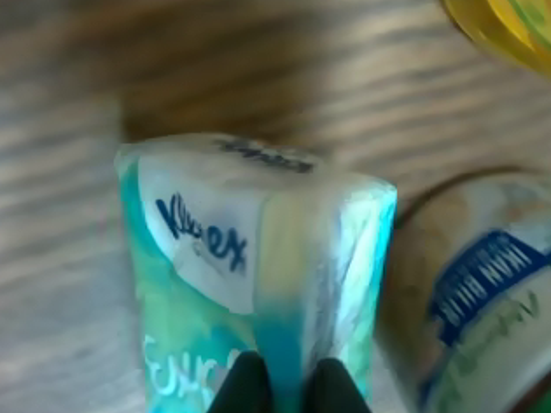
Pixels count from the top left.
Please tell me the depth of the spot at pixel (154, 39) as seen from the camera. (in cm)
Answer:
Around 11.4 cm.
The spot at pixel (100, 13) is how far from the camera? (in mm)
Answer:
110 mm or so.
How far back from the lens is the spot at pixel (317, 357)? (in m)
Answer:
Roughly 0.085 m from the viewpoint.
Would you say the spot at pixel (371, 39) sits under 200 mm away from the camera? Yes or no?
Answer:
Yes.
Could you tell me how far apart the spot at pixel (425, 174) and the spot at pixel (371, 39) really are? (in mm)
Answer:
Around 37 mm, point to point.
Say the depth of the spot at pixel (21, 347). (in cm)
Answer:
About 13.8 cm from the camera.
